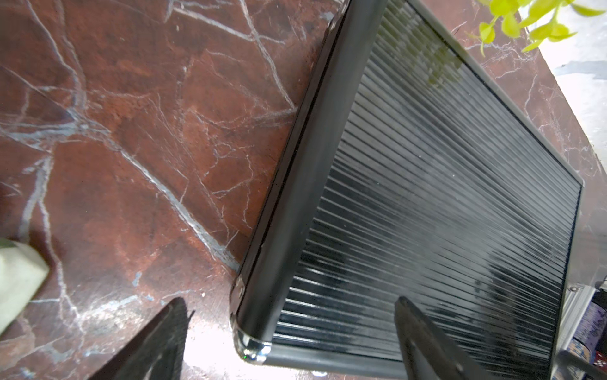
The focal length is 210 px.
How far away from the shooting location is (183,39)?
13.4 cm

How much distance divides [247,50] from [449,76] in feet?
0.443

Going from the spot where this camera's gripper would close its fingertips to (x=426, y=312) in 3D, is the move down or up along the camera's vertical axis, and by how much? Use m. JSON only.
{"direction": "down", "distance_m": 0.023}

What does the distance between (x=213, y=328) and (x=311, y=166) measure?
126mm

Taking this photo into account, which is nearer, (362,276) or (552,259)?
(362,276)

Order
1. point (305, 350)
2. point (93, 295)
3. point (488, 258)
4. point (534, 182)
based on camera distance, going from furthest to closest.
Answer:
point (534, 182), point (488, 258), point (93, 295), point (305, 350)

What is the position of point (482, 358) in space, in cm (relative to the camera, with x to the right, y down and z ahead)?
(13.5, 11.8, 15.9)

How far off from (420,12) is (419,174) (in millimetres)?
87

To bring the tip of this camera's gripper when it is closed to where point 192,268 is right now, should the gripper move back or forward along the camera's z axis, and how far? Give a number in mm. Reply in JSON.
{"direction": "forward", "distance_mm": 44}

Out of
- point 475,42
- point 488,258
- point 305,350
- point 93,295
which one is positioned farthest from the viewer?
point 475,42

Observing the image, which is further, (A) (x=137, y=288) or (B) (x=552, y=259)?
(B) (x=552, y=259)

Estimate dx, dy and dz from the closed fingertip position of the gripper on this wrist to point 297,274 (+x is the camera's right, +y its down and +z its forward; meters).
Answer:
(-0.002, -0.013, 0.004)

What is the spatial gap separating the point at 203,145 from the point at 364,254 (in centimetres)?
11.8

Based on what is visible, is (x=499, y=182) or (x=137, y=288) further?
(x=499, y=182)

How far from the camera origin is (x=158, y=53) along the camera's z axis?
0.129m

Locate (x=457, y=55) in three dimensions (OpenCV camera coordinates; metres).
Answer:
(0.101, -0.081, 0.138)

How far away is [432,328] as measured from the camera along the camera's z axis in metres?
0.074

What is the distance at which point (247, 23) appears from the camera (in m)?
0.148

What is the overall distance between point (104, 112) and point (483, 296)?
275mm

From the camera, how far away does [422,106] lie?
0.130m

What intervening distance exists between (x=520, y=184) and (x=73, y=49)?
31.5 centimetres

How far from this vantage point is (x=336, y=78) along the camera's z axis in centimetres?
10.9

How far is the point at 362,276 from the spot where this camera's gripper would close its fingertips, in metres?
0.038

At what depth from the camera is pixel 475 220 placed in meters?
0.154

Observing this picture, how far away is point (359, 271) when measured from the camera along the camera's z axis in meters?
0.114

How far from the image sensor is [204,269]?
14.2 cm

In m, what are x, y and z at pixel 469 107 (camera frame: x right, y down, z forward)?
(0.114, -0.052, 0.145)
